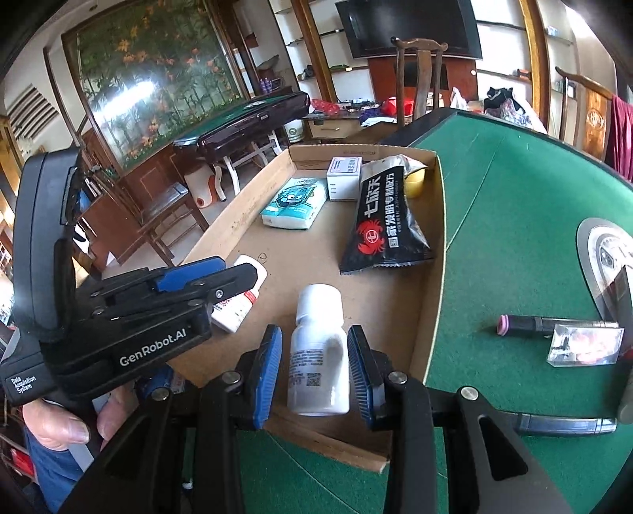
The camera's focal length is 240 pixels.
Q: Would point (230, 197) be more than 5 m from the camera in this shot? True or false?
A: false
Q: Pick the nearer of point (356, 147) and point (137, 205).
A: point (356, 147)
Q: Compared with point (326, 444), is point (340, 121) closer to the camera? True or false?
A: false
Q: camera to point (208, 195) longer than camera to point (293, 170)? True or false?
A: true
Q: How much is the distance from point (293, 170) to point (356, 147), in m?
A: about 0.10 m
